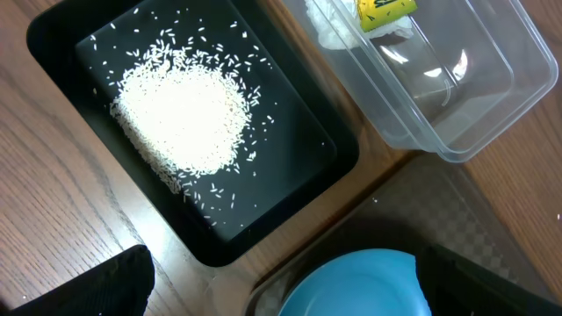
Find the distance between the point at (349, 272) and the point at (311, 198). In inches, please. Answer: 3.6 in
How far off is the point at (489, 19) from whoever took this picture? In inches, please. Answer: 10.1 in
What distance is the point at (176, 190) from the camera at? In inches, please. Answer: 11.3 in
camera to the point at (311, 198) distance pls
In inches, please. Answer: 11.7 in
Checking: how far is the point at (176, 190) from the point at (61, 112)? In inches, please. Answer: 5.2 in
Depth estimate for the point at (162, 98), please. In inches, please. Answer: 11.3 in
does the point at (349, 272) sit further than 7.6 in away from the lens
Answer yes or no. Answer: Yes
